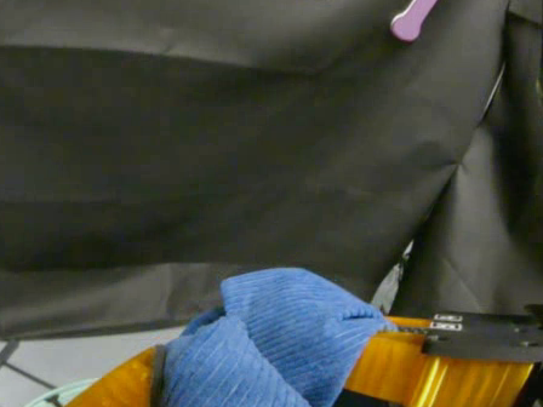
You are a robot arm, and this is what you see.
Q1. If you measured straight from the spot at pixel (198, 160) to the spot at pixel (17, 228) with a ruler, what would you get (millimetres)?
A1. 378

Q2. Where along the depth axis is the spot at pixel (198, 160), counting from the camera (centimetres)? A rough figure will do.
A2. 70

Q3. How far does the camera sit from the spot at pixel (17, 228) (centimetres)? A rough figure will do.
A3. 61

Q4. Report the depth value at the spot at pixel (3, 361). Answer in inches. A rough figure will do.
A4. 26

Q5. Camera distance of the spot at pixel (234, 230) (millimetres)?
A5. 868

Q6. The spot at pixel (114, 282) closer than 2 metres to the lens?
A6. Yep

